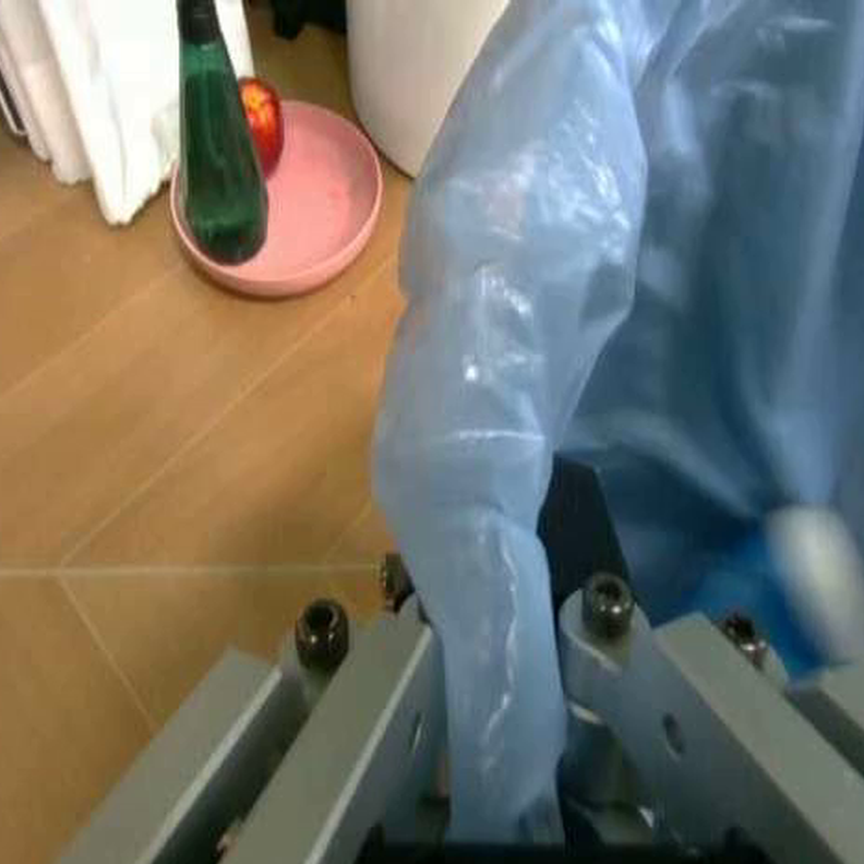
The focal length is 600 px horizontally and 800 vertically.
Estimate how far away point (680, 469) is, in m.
0.220
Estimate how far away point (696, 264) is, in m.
0.192
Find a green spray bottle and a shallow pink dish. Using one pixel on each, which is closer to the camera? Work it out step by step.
Green spray bottle: at (218, 150), depth ≈ 52.0 cm
Shallow pink dish: at (307, 213), depth ≈ 62.0 cm
Depths: 52.0 < 62.0
Closer to the camera: green spray bottle
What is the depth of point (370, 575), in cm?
46.7
